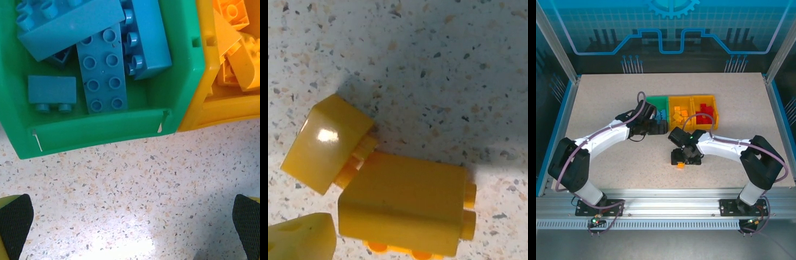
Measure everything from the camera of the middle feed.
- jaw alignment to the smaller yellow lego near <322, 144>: Left: 0.04 m and up: 0.02 m
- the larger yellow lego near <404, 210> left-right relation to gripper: Left
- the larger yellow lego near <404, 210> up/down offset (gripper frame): Up: 0.01 m
